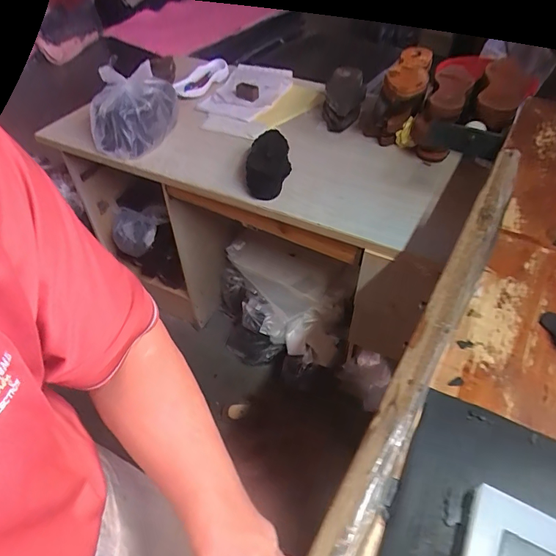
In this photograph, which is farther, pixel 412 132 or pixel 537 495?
pixel 412 132

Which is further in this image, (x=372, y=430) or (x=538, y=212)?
(x=538, y=212)

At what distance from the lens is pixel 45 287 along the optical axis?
26.9 cm

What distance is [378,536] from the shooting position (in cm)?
34.9

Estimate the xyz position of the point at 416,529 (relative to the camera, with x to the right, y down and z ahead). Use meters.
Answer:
(0.114, 0.208, 0.347)

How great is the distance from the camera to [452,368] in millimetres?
453

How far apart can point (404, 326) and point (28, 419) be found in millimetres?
886

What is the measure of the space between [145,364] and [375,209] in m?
0.74

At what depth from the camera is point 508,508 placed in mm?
335

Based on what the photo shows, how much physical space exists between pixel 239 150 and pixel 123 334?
0.86 metres

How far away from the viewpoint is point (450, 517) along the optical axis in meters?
0.35

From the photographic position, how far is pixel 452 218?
0.86m

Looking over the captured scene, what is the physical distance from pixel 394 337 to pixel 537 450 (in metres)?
0.67

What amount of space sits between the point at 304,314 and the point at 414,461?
92.0 centimetres

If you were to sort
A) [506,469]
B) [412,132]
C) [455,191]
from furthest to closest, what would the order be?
[412,132] > [455,191] > [506,469]

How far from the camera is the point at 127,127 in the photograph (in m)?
1.06

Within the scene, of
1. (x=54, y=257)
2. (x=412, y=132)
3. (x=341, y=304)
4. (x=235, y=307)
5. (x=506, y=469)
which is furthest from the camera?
(x=235, y=307)

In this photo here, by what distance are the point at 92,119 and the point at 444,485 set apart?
1155 mm

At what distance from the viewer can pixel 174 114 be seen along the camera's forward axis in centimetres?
119.2

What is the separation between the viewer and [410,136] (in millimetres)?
1136

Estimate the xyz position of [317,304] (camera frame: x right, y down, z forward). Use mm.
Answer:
(127, 84, 1361)

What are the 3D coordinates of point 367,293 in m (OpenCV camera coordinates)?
(0.212, 0.038, 1.002)
